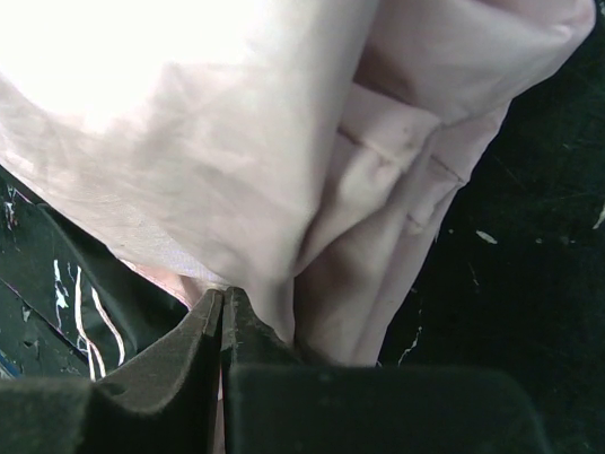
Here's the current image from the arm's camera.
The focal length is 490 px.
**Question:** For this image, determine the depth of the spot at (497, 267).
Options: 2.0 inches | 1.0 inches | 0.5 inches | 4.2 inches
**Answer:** 4.2 inches

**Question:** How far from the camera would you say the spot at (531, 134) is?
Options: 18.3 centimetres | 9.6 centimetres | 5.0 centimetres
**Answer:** 9.6 centimetres

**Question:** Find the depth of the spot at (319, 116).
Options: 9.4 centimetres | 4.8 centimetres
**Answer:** 9.4 centimetres

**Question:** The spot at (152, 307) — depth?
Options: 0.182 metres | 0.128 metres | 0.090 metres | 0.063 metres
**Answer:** 0.182 metres

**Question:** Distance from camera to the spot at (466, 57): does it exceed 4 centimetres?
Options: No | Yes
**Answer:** Yes

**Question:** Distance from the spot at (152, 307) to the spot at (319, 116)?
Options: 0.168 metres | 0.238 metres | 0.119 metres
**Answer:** 0.119 metres

